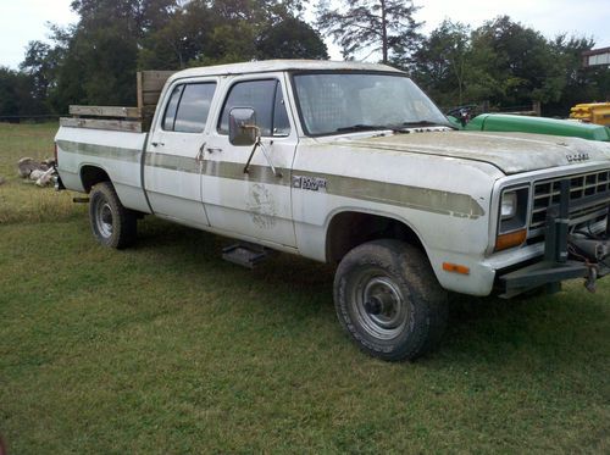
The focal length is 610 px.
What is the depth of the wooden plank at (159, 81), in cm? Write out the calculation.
Opposite edges: (141, 74), (175, 71)
Real size: about 36.6 cm
Apparent size = sqrt((175 - 141)^2 + (74 - 71)^2) = 34 px
Distance from the camera = focal length * real size / apparent size = 610 * 36.6 / 34 = 656.6 cm
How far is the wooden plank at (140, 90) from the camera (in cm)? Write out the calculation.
Opposite edges: (139, 71), (139, 108)
Real size: about 39.4 cm
Apparent size = 108 - 71 = 37 px
Distance from the camera = focal length * real size / apparent size = 610 * 39.4 / 37 = 649.6 cm
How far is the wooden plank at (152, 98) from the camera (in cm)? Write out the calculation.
Opposite edges: (141, 96), (159, 96)
Real size: about 18.7 cm
Apparent size = 159 - 141 = 18 px
Distance from the camera = focal length * real size / apparent size = 610 * 18.7 / 18 = 633.7 cm
